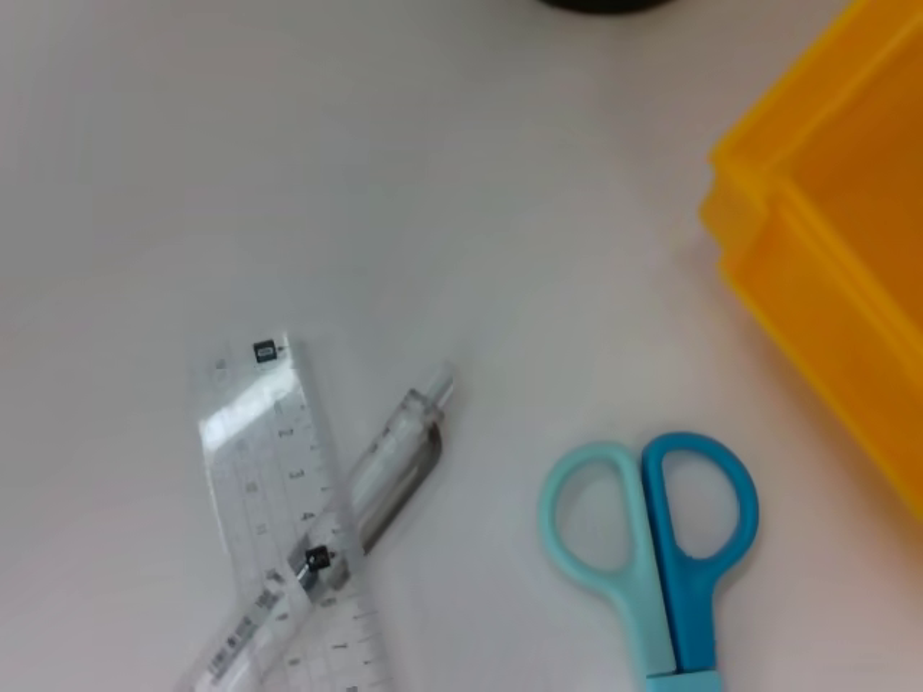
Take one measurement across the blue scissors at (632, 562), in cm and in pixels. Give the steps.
Actual size ≈ 4.4 cm
Edges: (555, 562), (736, 562)
Size in the image = 736 - 555 = 181 px
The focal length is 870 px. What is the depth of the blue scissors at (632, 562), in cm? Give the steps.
Depth = focal length · actual size / size in the image = 870 · 4.4 / 181 = 21.1 cm
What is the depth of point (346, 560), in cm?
21.5
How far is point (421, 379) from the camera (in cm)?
22.8
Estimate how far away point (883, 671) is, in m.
0.211
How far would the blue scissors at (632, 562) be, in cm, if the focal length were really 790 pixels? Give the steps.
Depth = focal length · actual size / size in the image = 790 · 4.4 / 181 = 19.2 cm
